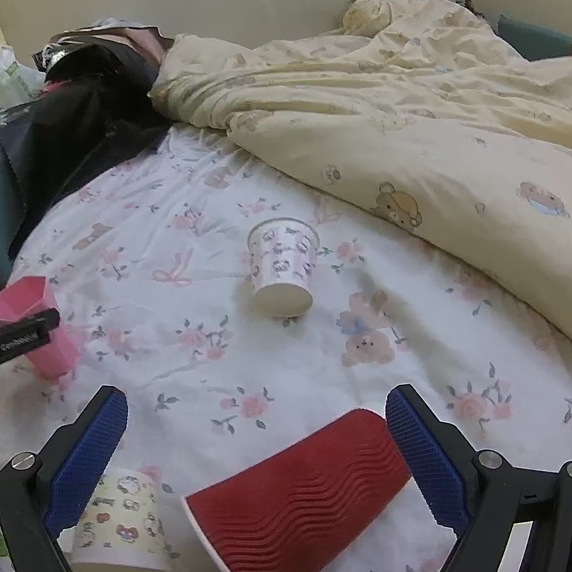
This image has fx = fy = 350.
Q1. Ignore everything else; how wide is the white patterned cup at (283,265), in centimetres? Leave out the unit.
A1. 6

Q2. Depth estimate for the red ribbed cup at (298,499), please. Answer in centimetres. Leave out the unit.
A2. 15

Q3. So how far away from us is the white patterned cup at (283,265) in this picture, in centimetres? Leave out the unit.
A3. 29

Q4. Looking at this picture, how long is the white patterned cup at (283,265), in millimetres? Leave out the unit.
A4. 90

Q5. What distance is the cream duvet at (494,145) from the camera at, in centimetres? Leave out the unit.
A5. 30

